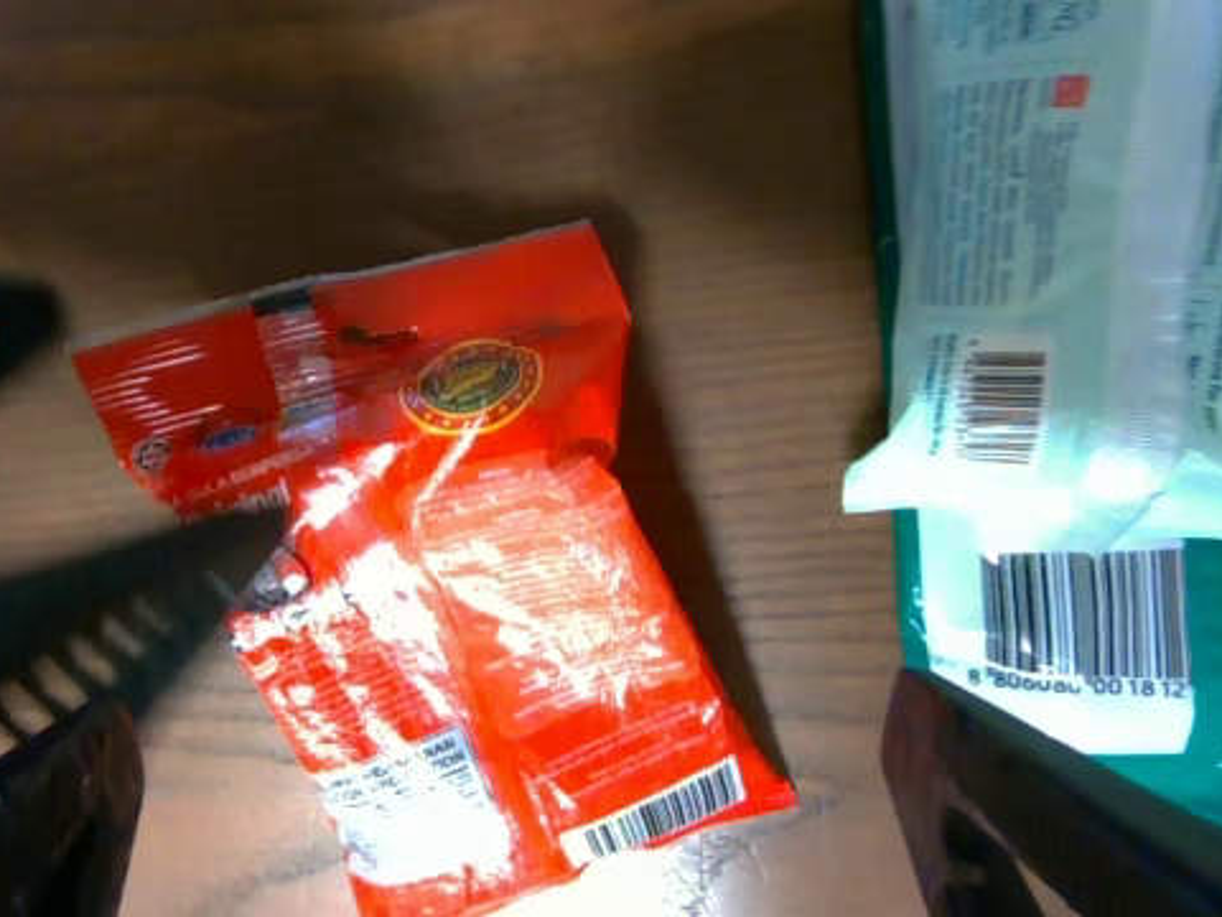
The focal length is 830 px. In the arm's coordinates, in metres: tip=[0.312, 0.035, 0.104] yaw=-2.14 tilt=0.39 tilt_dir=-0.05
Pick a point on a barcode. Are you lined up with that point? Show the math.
Barcode: at (1085, 612)
Spot straight below the gripper: (567, 589)
Gap right in the image: about 0.108 m
Gap up in the image: about -0.005 m
Image right, in the arm's axes = (cos(yaw), sin(yaw)) = (cos(-2.14), sin(-2.14)) = (-0.539, -0.842)
Image up, in the arm's axes = (-sin(yaw), cos(yaw)) = (0.842, -0.539)
Move = gap right * image right + gap up * image up = 0.108 * (-0.539, -0.842) + (-0.005) * (0.842, -0.539) = (-0.062, -0.088) m
Target = tip + move = (0.312, 0.035) + (-0.062, -0.088) = (0.250, -0.053) m
Length of the move = sqrt((-0.062)^2 + (-0.088)^2) = 0.108 m
Lined up (within 0.02 m)? 0.108 >= 0.02, so no
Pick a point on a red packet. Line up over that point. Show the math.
Red packet: at (462, 632)
Spot straight below the gripper: (567, 589)
Gap right in the image: about -0.022 m
Gap up in the image: about -0.010 m
Image right, in the arm's axes = (cos(yaw), sin(yaw)) = (cos(-2.14), sin(-2.14)) = (-0.539, -0.842)
Image up, in the arm's axes = (-sin(yaw), cos(yaw)) = (0.842, -0.539)
Move = gap right * image right + gap up * image up = -0.022 * (-0.539, -0.842) + (-0.010) * (0.842, -0.539) = (0.003, 0.024) m
Target = tip + move = (0.312, 0.035) + (0.003, 0.024) = (0.315, 0.059) m
Length of the move = sqrt(0.003^2 + 0.024^2) = 0.024 m
Already lined up (within 0.02 m)? 0.024 >= 0.02, so no
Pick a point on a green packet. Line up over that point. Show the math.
Green packet: at (1136, 648)
Spot straight below the gripper: (567, 589)
Gap right in the image: about 0.117 m
Gap up in the image: about -0.012 m
Image right, in the arm's axes = (cos(yaw), sin(yaw)) = (cos(-2.14), sin(-2.14)) = (-0.539, -0.842)
Image up, in the arm's axes = (-sin(yaw), cos(yaw)) = (0.842, -0.539)
Move = gap right * image right + gap up * image up = 0.117 * (-0.539, -0.842) + (-0.012) * (0.842, -0.539) = (-0.073, -0.092) m
Target = tip + move = (0.312, 0.035) + (-0.073, -0.092) = (0.239, -0.057) m
Length of the move = sqrt((-0.073)^2 + (-0.092)^2) = 0.117 m
Already lined up (within 0.02 m)? 0.117 >= 0.02, so no
